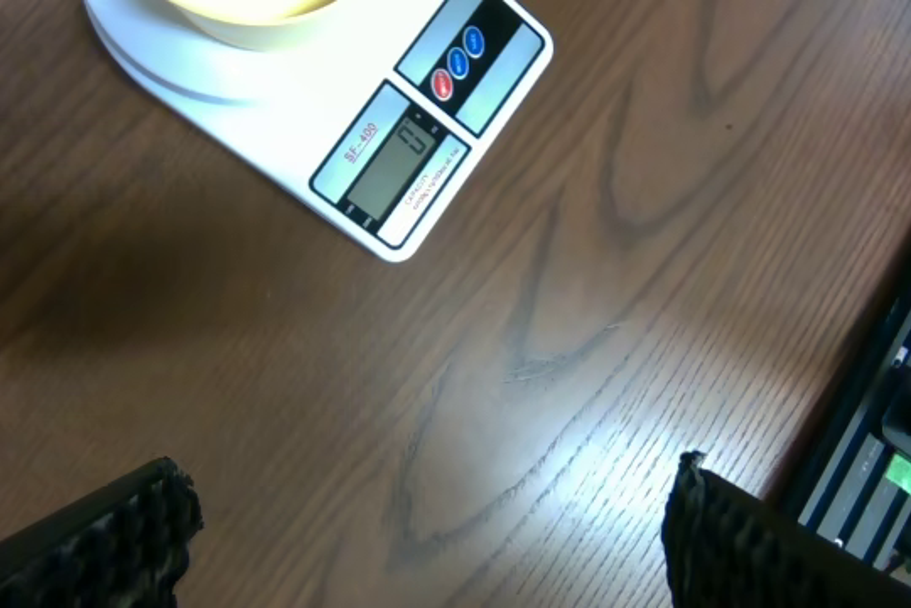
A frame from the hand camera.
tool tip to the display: 0.212 metres
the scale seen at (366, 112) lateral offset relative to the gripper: 0.034 metres left
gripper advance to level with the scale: 0.214 metres
